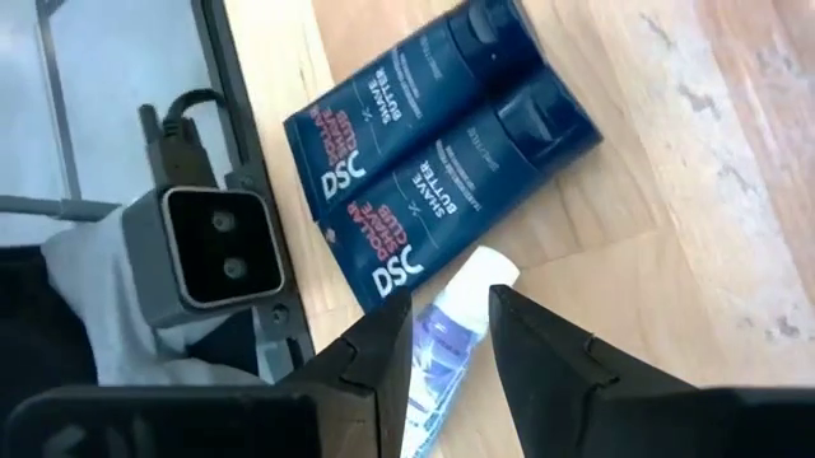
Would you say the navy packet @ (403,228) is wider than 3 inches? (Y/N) N.
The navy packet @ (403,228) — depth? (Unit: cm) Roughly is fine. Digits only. 14
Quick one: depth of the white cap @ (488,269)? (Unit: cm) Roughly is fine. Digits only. 13
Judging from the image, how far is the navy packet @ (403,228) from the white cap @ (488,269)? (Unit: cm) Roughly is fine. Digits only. 3
